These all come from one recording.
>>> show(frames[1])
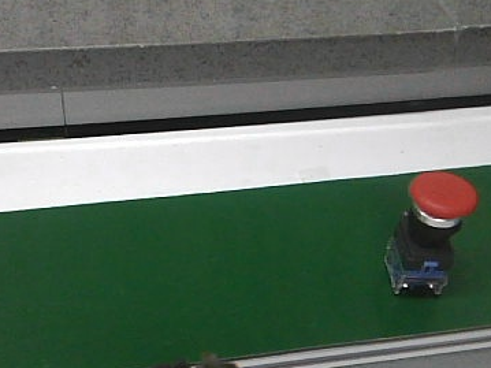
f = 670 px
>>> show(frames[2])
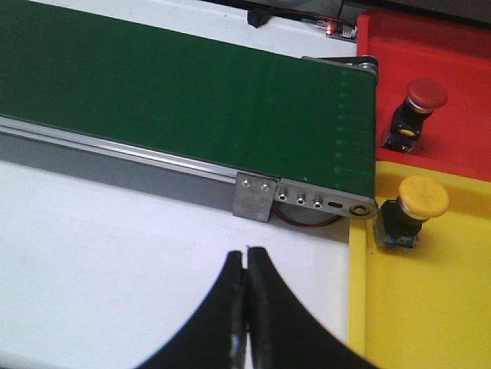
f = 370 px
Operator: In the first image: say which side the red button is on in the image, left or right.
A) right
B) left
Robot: A
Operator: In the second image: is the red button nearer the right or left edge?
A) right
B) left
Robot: A
